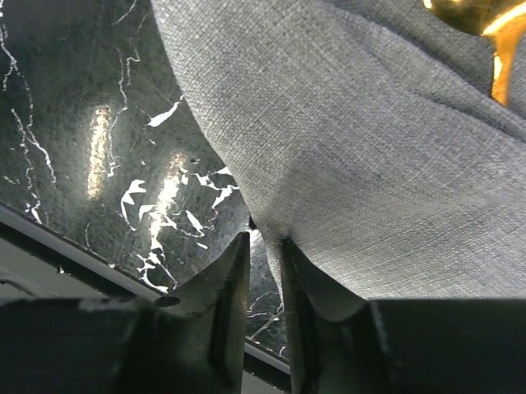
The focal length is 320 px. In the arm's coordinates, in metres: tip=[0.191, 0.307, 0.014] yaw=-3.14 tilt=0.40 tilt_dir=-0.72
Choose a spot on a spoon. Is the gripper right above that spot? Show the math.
Spoon: at (497, 20)
Spot straight below the gripper: (262, 242)
Offset right in the image ~ 0.064 m
Offset up in the image ~ 0.092 m
Image right, in the arm's axes = (cos(yaw), sin(yaw)) = (cos(-3.14), sin(-3.14)) = (-1.000, -0.002)
Image up, in the arm's axes = (-sin(yaw), cos(yaw)) = (0.002, -1.000)
Move = offset right * image right + offset up * image up = 0.064 * (-1.000, -0.002) + 0.092 * (0.002, -1.000) = (-0.064, -0.092) m
Target = tip + move = (0.191, 0.307) + (-0.064, -0.092) = (0.127, 0.215) m
Length of the move = sqrt((-0.064)**2 + (-0.092)**2) = 0.112 m
Lined up (within 0.02 m)? 0.112 >= 0.02, so no
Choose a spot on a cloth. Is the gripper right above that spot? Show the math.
Cloth: at (351, 119)
Spot straight below the gripper: (262, 242)
Offset right in the image ~ 0.032 m
Offset up in the image ~ 0.068 m
Image right, in the arm's axes = (cos(yaw), sin(yaw)) = (cos(-3.14), sin(-3.14)) = (-1.000, -0.002)
Image up, in the arm's axes = (-sin(yaw), cos(yaw)) = (0.002, -1.000)
Move = offset right * image right + offset up * image up = 0.032 * (-1.000, -0.002) + 0.068 * (0.002, -1.000) = (-0.032, -0.068) m
Target = tip + move = (0.191, 0.307) + (-0.032, -0.068) = (0.159, 0.239) m
Length of the move = sqrt((-0.032)**2 + (-0.068)**2) = 0.075 m
Lined up (within 0.02 m)? 0.075 >= 0.02, so no
